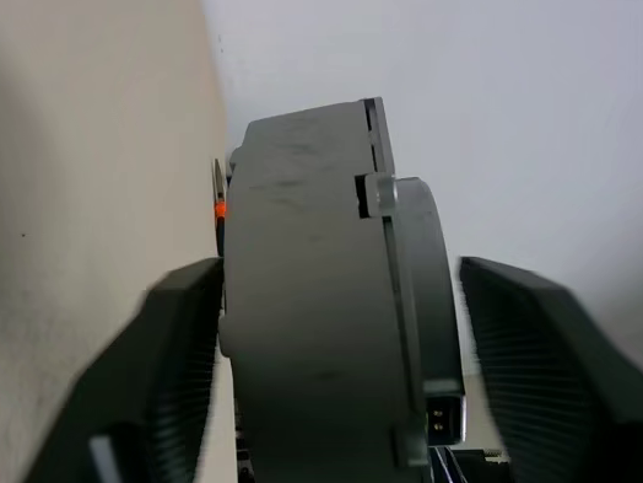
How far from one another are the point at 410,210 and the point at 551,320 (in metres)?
0.049

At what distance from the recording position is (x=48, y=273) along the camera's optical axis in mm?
190

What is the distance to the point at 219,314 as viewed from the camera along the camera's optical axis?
102mm

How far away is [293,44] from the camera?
658mm

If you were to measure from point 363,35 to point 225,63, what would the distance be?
0.654 ft

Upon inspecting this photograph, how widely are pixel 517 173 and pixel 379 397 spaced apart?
907mm

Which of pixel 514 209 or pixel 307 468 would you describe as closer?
pixel 307 468

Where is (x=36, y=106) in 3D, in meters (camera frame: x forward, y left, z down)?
(0.205, 0.127, -0.060)

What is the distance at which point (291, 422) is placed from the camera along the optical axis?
0.081 metres

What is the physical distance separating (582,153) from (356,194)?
921 mm

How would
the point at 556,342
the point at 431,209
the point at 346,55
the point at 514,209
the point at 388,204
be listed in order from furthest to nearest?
the point at 514,209, the point at 346,55, the point at 431,209, the point at 388,204, the point at 556,342

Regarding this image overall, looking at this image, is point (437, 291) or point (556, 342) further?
point (437, 291)

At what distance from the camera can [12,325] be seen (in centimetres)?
16.5

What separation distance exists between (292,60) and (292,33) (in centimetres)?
4.2

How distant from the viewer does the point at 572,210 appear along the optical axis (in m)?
0.996

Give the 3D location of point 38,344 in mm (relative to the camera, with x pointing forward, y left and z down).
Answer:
(178, 108, 39)

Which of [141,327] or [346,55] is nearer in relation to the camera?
[141,327]

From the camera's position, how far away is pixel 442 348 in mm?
96

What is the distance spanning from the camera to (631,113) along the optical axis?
82.4cm

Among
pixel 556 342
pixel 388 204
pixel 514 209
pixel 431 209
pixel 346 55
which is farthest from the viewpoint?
pixel 514 209

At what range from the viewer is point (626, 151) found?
884 mm

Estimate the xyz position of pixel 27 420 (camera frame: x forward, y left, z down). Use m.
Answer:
(0.166, 0.105, 0.064)
